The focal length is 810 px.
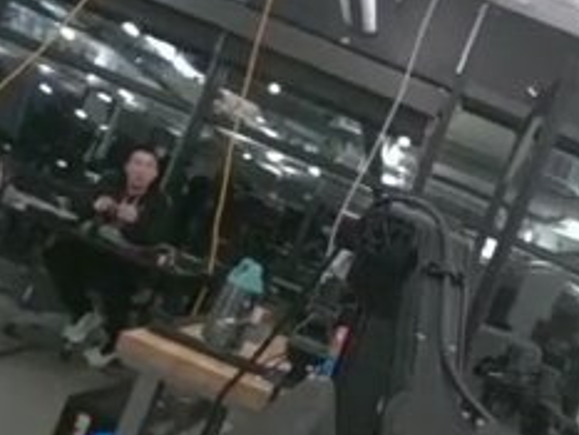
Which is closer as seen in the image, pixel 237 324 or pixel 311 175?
pixel 237 324

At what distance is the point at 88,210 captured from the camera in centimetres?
455.4

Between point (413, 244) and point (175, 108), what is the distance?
4.134 metres

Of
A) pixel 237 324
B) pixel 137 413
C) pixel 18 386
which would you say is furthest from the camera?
pixel 18 386

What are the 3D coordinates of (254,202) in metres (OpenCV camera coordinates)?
(-0.170, -0.076, 4.505)

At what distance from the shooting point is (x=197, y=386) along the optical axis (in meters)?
1.921

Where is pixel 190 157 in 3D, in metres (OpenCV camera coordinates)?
(-0.515, -0.317, 4.574)

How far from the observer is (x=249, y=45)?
4.615 metres

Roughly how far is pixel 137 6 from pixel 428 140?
1.747 m

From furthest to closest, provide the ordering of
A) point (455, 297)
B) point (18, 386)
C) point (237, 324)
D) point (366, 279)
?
point (18, 386), point (237, 324), point (366, 279), point (455, 297)

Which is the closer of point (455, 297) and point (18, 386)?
point (455, 297)

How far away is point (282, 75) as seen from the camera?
4.579 metres

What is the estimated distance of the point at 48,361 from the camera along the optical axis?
4467 mm

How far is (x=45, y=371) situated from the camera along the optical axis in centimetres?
425.8

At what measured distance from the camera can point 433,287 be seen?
54.6cm

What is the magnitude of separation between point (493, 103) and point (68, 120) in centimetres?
230.9

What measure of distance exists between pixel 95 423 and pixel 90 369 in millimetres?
1987

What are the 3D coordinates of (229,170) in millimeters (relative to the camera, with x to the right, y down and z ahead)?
(-303, -251, 4540)

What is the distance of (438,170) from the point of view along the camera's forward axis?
14.496ft

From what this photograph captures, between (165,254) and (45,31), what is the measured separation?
1.422m

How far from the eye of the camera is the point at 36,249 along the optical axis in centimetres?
449.2

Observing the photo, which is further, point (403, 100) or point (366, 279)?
point (403, 100)

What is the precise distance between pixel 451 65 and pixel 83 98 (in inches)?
79.11
